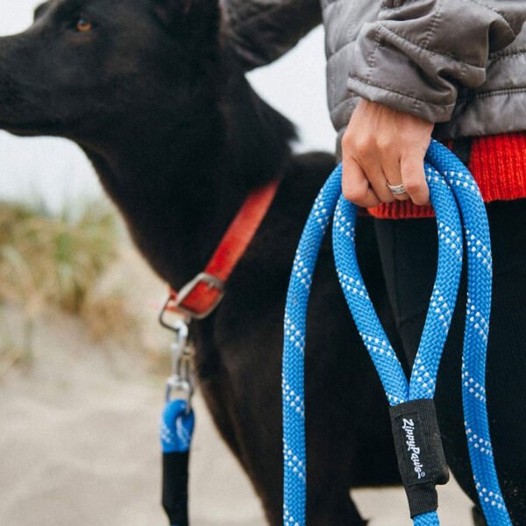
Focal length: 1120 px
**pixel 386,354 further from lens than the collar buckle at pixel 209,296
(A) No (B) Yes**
(A)

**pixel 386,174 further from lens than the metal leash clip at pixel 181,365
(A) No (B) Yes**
(A)

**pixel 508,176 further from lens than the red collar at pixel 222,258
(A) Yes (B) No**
(B)

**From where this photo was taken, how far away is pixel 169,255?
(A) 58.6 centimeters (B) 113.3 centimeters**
(B)

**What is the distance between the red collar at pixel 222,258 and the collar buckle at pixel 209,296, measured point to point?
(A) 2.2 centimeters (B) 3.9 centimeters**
(B)

